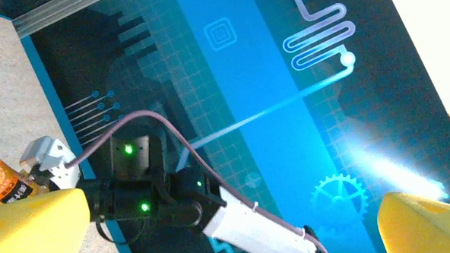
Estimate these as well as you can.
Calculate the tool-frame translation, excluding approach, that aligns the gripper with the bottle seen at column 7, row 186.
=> Left: 254 mm, down: 169 mm.
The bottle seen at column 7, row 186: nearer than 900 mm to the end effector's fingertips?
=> Yes.
